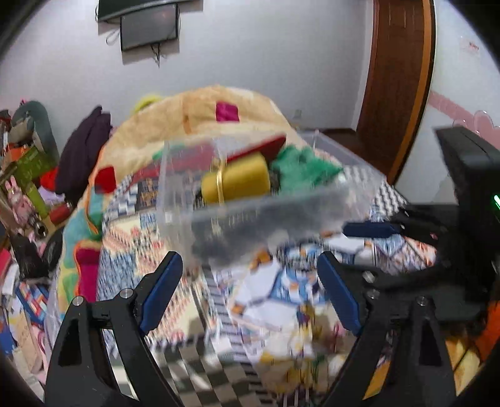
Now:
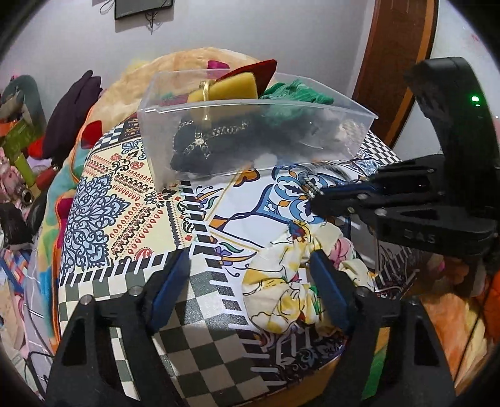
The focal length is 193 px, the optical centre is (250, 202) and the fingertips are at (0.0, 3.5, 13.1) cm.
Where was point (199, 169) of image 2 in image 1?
[217, 254]
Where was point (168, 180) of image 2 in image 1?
[190, 264]
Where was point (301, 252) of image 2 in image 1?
[305, 336]
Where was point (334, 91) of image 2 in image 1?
[343, 151]
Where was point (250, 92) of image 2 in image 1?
[263, 183]
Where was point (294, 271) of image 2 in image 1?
[299, 351]
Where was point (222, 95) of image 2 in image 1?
[236, 184]
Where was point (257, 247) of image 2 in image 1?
[271, 327]
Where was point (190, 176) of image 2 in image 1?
[210, 260]
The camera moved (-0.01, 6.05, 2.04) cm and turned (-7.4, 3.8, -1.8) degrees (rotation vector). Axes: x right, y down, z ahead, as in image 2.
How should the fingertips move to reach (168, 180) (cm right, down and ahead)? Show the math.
Match in image 1: (190, 264)
Lens distortion: too large to triangulate
Estimated depth ≈ 15.8 cm
Right of the camera ≈ -7.2 cm
Down from the camera ≈ -1.9 cm
From the fingertips = (right, down, depth) - fingertips = (-7.2, -1.9, 15.8) - (0.0, 3.5, 13.1) = (-7.2, -5.4, 2.7) cm
Is that point where the fingertips would close? no
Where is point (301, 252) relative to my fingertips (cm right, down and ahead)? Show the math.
Match in image 1: (305, 336)
Lens distortion: too large to triangulate
Estimated depth ≈ 11.9 cm
Right of the camera ≈ 3.3 cm
Down from the camera ≈ 3.3 cm
From the fingertips = (right, down, depth) - fingertips = (3.3, 3.3, 11.9) - (0.0, 3.5, 13.1) = (3.3, -0.2, -1.2) cm
Is that point where the fingertips would close? maybe
